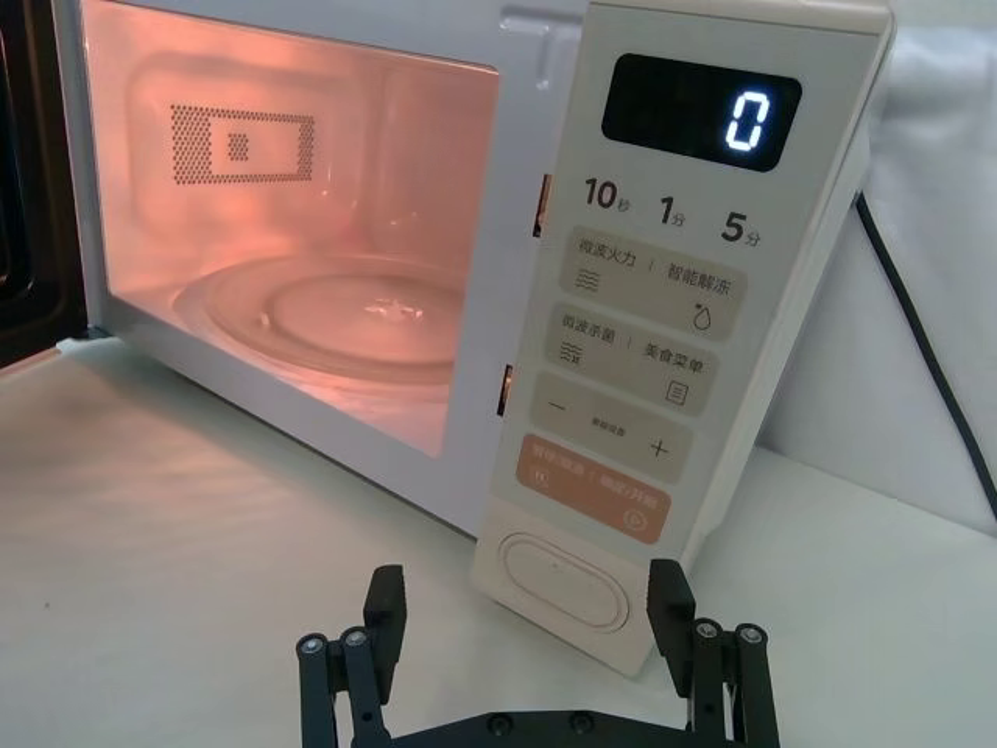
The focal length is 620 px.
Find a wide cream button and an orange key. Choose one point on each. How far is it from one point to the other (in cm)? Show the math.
Wide cream button: at (564, 582), depth ≈ 24.6 cm
Orange key: at (592, 482), depth ≈ 22.5 cm
Offset across the image ≈ 4.4 cm
Depth offset = 24.6 - 22.5 = 2.1 cm
Straight-line distance = √(offset across the image² + depth offset²) = √(4.4² + 2.1²) = 4.9 cm
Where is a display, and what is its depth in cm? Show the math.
Location: (701, 114)
Edges: (609, 91), (791, 128)
Size in the image = √((791 - 609)² + (128 - 91)²) = 186 px
Physical size ≈ 5.3 cm
Distance = focal length × physical size / size in the image = 620 × 5.3 / 186 = 17.7 cm
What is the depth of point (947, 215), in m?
0.389
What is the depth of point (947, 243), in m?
0.393
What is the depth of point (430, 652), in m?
0.254
